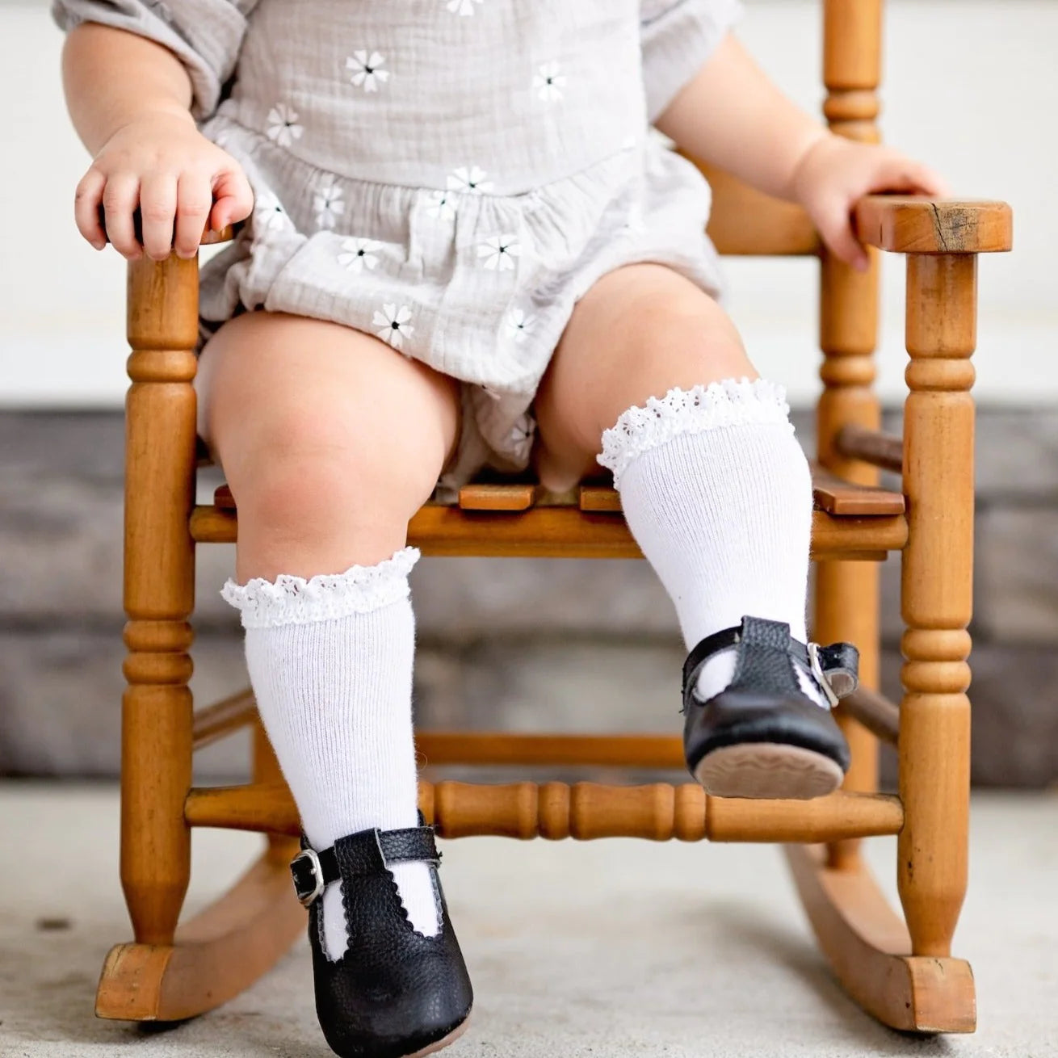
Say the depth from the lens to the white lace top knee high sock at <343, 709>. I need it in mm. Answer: I'd estimate 831 millimeters.
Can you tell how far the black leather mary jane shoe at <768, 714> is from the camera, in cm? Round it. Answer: 77 centimeters.
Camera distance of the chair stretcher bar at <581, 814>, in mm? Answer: Depth: 906 millimeters.
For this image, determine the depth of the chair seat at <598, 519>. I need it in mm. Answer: Depth: 896 millimeters.
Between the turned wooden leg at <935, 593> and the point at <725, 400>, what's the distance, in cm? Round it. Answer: I get 13 centimeters.
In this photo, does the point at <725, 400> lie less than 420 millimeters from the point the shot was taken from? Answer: no
